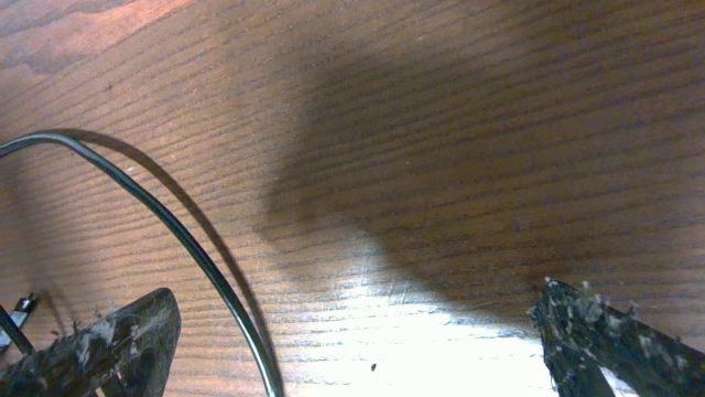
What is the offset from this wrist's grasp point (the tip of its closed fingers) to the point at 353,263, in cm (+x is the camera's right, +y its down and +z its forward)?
(0.1, -1.3, 2.4)

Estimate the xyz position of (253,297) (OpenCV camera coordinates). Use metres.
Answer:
(-0.036, 0.038, 0.134)

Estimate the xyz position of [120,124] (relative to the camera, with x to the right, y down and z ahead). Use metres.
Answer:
(-0.097, -0.031, 0.150)

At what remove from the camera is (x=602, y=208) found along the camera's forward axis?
0.093 m

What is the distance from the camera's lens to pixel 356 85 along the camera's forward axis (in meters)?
0.113

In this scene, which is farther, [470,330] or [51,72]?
[51,72]

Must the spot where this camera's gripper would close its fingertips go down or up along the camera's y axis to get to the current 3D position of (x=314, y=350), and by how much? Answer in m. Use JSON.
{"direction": "down", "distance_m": 0.020}

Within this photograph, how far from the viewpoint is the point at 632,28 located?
8.8cm

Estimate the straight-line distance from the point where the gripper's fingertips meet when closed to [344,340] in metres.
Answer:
0.031

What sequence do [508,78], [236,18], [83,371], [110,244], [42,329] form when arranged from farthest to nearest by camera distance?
[42,329]
[110,244]
[236,18]
[508,78]
[83,371]

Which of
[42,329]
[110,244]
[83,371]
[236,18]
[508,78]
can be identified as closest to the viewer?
[83,371]

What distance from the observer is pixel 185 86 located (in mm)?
137

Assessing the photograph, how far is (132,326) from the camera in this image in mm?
77

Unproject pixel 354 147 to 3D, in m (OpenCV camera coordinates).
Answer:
(0.002, -0.016, 0.116)

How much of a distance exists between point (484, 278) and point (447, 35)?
0.071 meters

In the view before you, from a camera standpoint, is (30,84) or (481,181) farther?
(30,84)

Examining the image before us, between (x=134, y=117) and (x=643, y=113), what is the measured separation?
0.568 feet

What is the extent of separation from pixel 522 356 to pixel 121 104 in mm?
175

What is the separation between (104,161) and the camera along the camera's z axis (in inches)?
5.95

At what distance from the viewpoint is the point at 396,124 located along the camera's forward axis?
0.110 meters

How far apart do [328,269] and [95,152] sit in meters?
0.116

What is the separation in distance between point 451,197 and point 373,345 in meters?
0.055

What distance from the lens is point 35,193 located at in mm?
174

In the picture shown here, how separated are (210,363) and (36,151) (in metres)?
0.133

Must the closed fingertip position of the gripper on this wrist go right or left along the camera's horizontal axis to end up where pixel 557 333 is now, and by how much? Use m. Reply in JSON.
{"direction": "right", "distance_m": 0.050}

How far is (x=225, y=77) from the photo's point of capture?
0.427 ft
